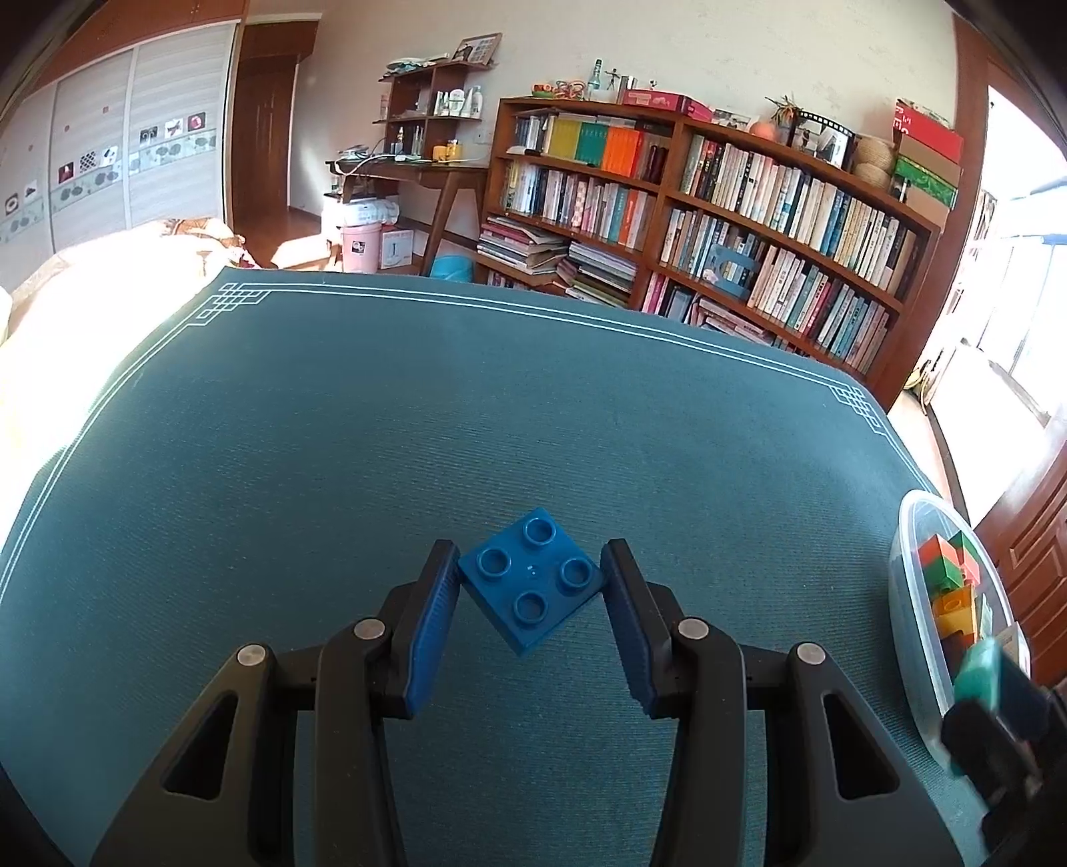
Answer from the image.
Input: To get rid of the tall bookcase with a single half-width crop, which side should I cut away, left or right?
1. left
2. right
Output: 2.
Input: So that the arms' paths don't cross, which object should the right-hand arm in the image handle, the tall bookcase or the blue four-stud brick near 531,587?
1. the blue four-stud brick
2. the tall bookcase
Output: 2.
